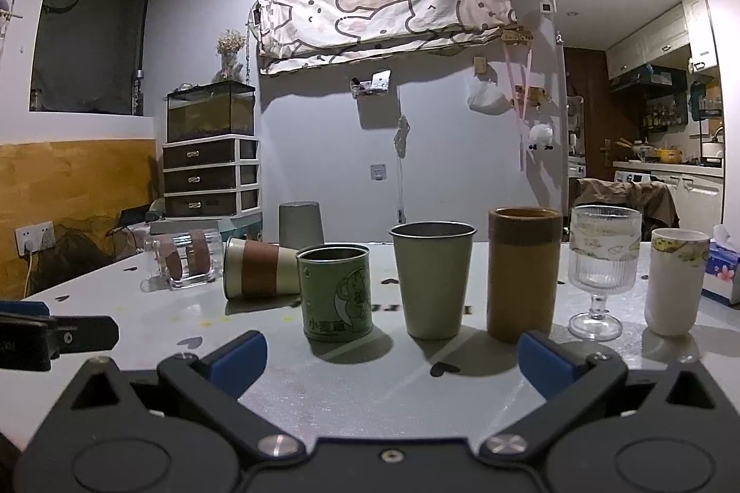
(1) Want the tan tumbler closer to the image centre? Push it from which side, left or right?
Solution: Right.
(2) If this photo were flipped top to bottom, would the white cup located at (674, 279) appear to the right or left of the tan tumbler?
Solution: Right.
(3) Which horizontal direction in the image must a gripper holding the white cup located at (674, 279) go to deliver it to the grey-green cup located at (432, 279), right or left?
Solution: Left.
